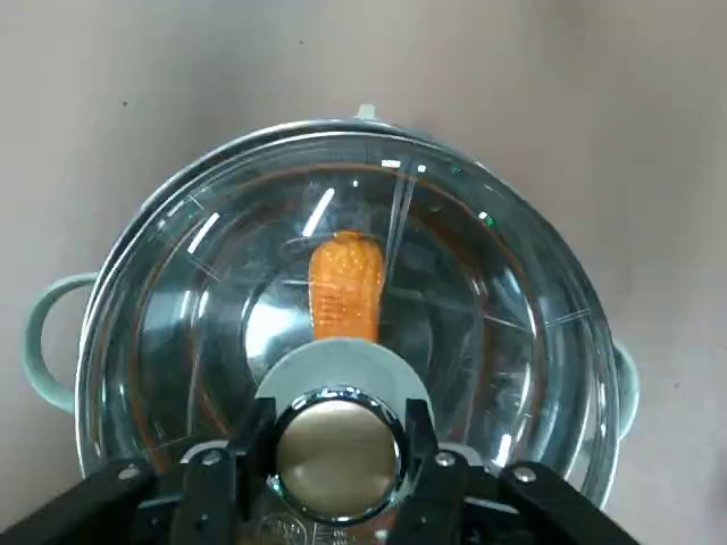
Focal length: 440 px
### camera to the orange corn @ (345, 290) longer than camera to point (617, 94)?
nope

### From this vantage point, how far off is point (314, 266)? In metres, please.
0.237 m

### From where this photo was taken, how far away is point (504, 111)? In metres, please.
0.342 m

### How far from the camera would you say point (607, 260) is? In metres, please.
0.349 m

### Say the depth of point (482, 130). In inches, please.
13.4 in

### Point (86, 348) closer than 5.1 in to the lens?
nope

